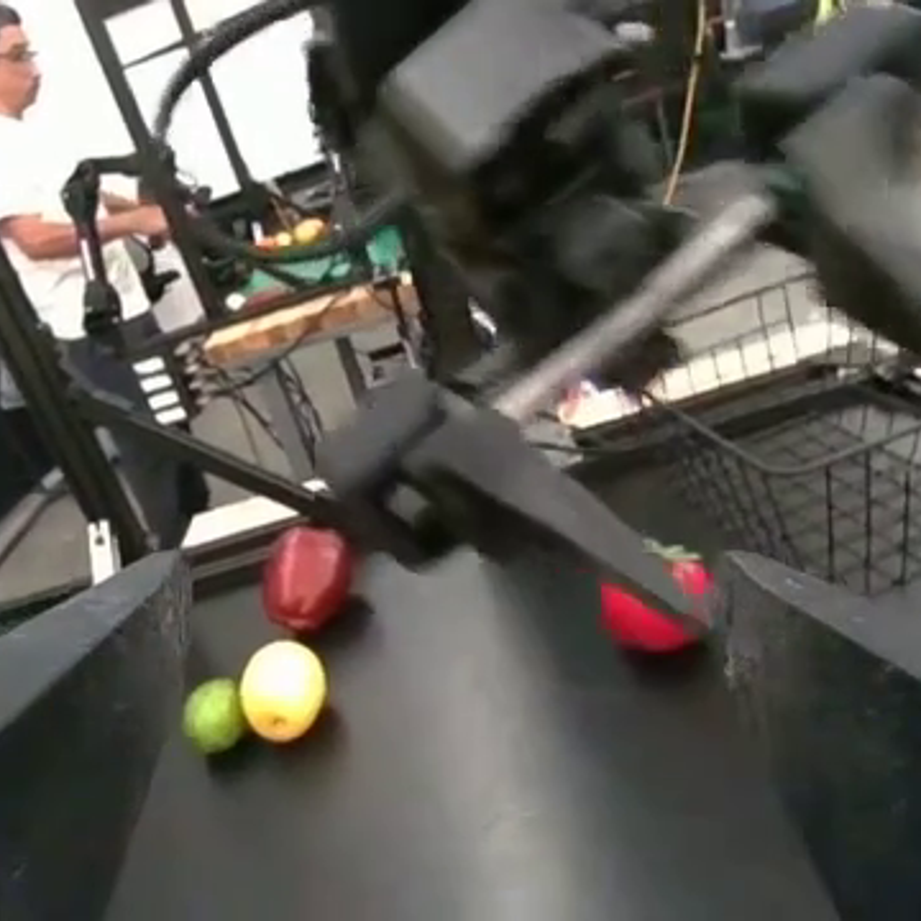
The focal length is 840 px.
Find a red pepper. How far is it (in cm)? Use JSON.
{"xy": [313, 558], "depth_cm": 67.6}
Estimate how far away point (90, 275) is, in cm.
184.2
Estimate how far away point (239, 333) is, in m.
1.767
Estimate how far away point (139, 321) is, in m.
1.909
